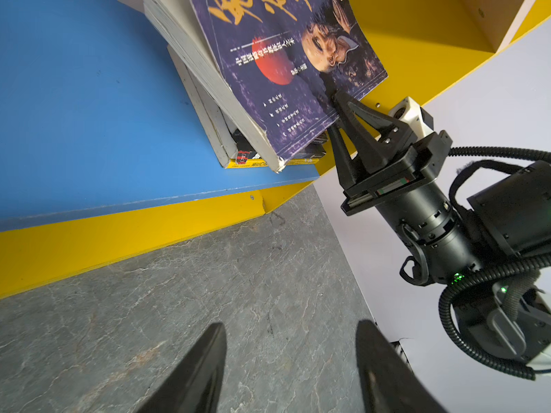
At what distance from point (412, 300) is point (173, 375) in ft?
2.274

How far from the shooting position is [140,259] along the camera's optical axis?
0.927 ft

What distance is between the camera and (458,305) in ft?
0.671

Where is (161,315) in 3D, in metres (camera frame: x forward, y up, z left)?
(0.273, -0.116, 0.129)

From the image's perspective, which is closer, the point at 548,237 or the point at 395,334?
the point at 548,237

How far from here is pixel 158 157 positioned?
0.187 meters

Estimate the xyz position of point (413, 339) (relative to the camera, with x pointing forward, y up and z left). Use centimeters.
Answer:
(62.1, -34.0, -37.9)

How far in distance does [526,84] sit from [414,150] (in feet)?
1.804

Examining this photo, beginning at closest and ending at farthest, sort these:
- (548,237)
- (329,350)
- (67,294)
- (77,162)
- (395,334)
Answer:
(77,162) → (548,237) → (67,294) → (329,350) → (395,334)

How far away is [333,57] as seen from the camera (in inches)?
8.94

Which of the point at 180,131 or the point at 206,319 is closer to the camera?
the point at 180,131

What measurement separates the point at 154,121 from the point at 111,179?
0.067 meters

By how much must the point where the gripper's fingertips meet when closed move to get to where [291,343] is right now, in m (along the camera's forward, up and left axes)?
(0.288, -0.161, -0.023)

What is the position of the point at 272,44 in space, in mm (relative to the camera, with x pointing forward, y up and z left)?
(186, 122, 2)

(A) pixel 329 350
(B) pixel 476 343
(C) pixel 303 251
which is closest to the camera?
(B) pixel 476 343

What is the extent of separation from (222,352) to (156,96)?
8.15 inches

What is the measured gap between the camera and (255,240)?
42.7cm

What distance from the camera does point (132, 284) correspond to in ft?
0.875

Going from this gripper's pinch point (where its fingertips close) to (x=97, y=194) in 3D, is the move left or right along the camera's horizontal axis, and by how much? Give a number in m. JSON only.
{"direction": "left", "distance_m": 0.112}

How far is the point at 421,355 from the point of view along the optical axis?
616 mm

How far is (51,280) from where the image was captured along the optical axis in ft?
0.715

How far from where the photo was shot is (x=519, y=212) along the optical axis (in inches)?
6.83

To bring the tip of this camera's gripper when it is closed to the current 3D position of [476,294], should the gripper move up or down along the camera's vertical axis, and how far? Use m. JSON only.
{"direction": "down", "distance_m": 0.023}

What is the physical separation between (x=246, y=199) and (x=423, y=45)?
33.8cm

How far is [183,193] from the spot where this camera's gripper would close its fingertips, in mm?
136

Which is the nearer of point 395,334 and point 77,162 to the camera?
point 77,162

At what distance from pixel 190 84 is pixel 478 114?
628mm
